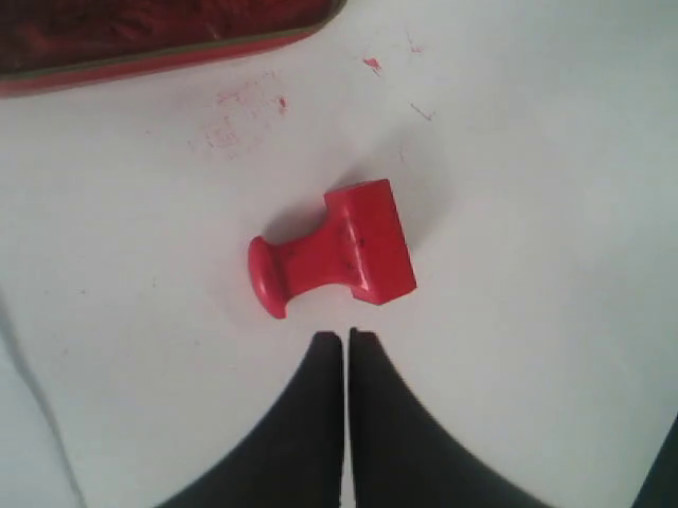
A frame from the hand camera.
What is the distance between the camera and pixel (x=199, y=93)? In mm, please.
172
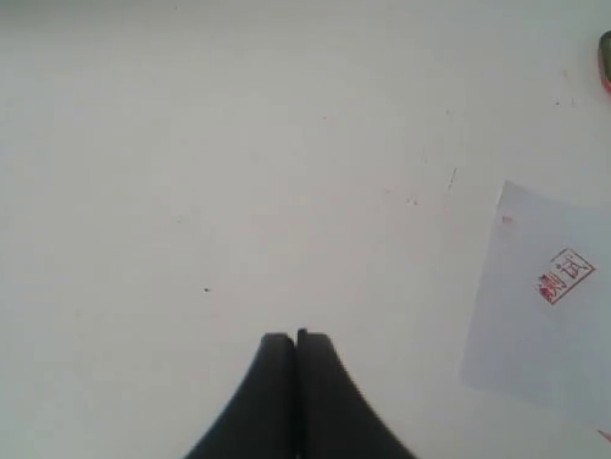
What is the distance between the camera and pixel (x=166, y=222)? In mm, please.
359
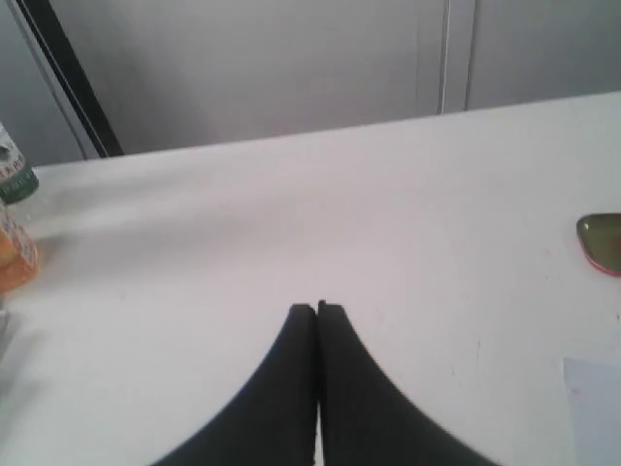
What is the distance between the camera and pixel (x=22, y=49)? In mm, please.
879
